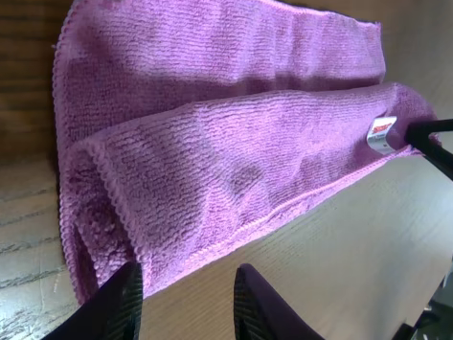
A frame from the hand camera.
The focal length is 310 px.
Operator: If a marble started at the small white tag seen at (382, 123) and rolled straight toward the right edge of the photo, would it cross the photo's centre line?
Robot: No.
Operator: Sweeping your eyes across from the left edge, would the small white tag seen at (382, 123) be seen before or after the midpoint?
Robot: After.
